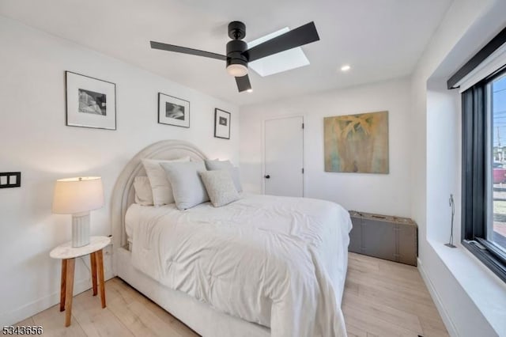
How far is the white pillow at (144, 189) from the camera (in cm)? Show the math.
Edges: (141, 176), (144, 205)
Physical size ≈ 31.8 cm
Size in pixels = sqrt((144 - 141)^2 + (205 - 176)^2) = 29 px
Focal length ≈ 200 px
Depth = focal length * physical size / size in pixels = 200 * 31.8 / 29 = 219.3 cm
